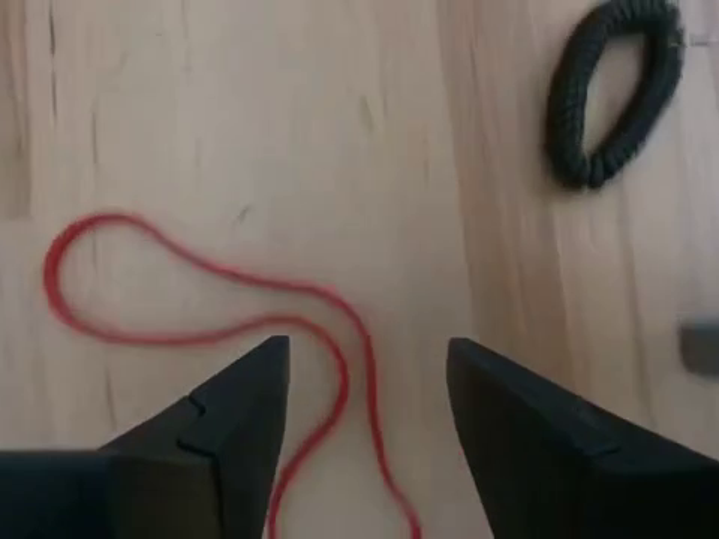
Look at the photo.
How much farther from the viewer is point (548, 331) than point (110, 247)? Give it in centimetres.
=> around 2.3 centimetres
Tell me the distance from the camera to point (652, 113). Give it in centimetres.
=> around 13.7 centimetres
From this vantage point, how far off is point (444, 119)? Give it in centimetres.
=> around 13.3 centimetres
how far away is point (526, 51) from the camera in this shot
Give it in centimetres.
=> around 13.9 centimetres
